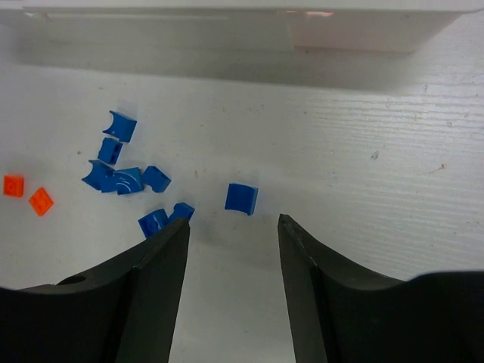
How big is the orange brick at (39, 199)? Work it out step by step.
Physical span ≈ 1.6 cm
Endpoints: (35, 193), (47, 210)
Apparent span = √((47 − 35)² + (210 − 193)²) = 21 px
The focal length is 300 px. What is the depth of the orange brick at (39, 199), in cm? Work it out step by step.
Depth = focal length × physical span / apparent span = 300 × 1.6 / 21 = 22.9 cm
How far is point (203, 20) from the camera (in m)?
0.130
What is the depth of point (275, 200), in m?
0.176
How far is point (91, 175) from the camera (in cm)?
20.5
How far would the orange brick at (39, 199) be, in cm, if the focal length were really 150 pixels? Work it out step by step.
Depth = focal length × physical span / apparent span = 150 × 1.6 / 21 = 11.4 cm
